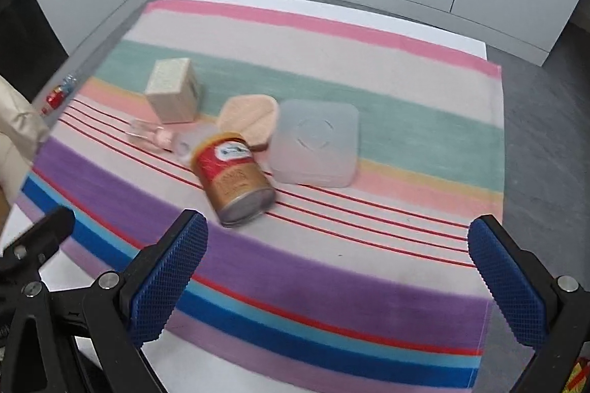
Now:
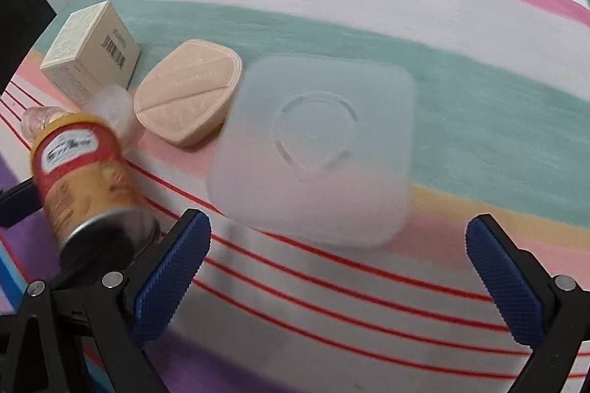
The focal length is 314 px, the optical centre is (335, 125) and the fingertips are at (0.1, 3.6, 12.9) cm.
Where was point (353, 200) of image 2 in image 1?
[332, 162]
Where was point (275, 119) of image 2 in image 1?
[296, 129]
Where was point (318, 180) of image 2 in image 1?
[317, 154]
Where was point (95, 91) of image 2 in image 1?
[183, 111]
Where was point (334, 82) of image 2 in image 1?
[322, 112]
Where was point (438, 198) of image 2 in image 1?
[373, 164]
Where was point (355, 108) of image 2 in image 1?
[331, 124]
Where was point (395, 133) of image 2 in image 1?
[350, 134]
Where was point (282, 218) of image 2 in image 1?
[303, 172]
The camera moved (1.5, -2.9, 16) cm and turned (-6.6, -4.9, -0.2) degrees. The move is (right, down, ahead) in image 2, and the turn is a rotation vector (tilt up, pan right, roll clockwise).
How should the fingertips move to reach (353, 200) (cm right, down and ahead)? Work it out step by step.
Same point in image 1: (332, 162)
Lens distortion: small
Without the rotation = (332, 162) rotated by (6.6, 4.9, 0.2) degrees = (359, 126)
Parallax in y = 126 - 200 = -74 px
Pixels from centre = 126 - 125 = 1 px
Depth = (focal length * move down - pixels from centre * move ahead) / parallax = (314 * (-2.9) - 1 * 16) / (-74) = (-910.6 - 16) / (-74) = -926.6 / (-74) = 12.5 cm
Right of the camera = (x - centre x) * depth / focal length = (353 - 335) * 12.5 / 314 = 0.7 cm
Down from the camera = (y - centre y) * depth / focal length = (200 - 125) * 12.5 / 314 = 3.0 cm
Offset = (right, down, depth) - fingertips = (0.7, 3.0, 12.5) - (0.1, 3.6, 12.9) = (0.6, -0.6, -0.4) cm
Would closing now pinch that exact spot? yes
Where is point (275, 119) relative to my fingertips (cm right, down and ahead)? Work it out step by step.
Same point in image 1: (296, 129)
Lens distortion: small
Without the rotation = (296, 129) rotated by (6.6, 4.9, 0.2) degrees = (323, 93)
Parallax in x = 323 - 275 = 48 px
Pixels from centre = 323 - 335 = -12 px
Depth = (focal length * move right - pixels from centre * move ahead) / parallax = (314 * 1.5 - (-12) * 16) / 48 = (471 - (-192)) / 48 = 663 / 48 = 13.8 cm
Right of the camera = (x - centre x) * depth / focal length = (275 - 335) * 13.8 / 314 = -2.6 cm
Down from the camera = (y - centre y) * depth / focal length = (119 - 125) * 13.8 / 314 = -0.3 cm
Offset = (right, down, depth) - fingertips = (-2.6, -0.3, 13.8) - (0.1, 3.6, 12.9) = (-2.7, -3.9, 0.9) cm
Would closing now pinch that exact spot? no
